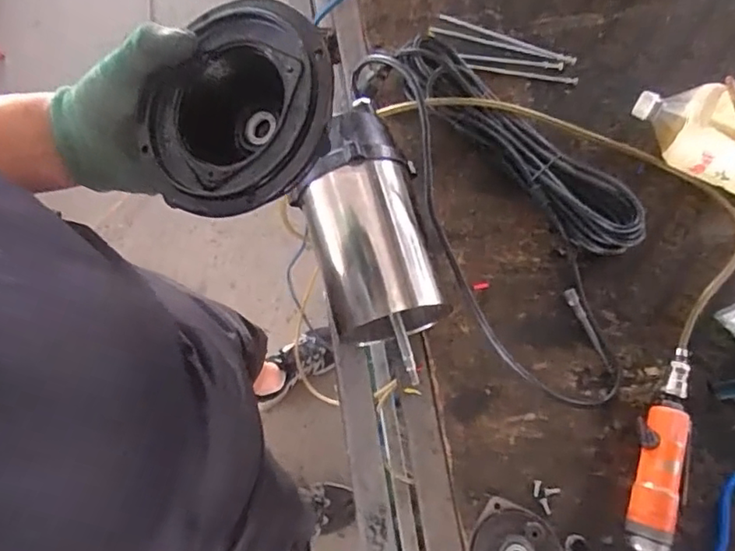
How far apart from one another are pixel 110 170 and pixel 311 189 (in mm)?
221

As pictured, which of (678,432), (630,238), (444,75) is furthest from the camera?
(444,75)

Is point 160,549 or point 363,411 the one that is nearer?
point 160,549

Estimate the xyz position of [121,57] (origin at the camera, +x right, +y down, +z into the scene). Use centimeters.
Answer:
(-16.5, -14.6, 38.3)

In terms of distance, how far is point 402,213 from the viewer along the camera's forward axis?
57.5cm

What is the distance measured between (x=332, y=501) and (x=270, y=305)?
1.722 feet

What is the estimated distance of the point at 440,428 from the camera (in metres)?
0.601

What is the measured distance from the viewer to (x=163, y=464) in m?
0.352

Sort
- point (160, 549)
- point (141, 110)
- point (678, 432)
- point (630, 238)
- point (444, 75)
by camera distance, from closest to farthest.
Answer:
point (160, 549) → point (141, 110) → point (678, 432) → point (630, 238) → point (444, 75)

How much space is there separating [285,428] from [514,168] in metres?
1.030

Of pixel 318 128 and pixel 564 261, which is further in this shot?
pixel 564 261

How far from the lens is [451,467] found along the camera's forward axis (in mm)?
589

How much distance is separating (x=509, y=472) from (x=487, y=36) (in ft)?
1.841

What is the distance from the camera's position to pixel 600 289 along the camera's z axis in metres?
0.643

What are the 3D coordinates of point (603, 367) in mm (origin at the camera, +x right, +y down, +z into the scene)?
(255, 100, 609)

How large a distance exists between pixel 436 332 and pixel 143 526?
1.245ft

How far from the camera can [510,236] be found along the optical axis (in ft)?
2.165

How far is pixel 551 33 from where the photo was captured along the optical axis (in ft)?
2.496

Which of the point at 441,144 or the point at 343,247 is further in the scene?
the point at 441,144

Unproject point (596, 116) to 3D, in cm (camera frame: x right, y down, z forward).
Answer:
(29.9, -20.8, 73.7)

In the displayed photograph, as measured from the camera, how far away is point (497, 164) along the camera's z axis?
0.685 metres

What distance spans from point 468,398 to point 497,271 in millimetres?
149

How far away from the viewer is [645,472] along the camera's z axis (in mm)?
548
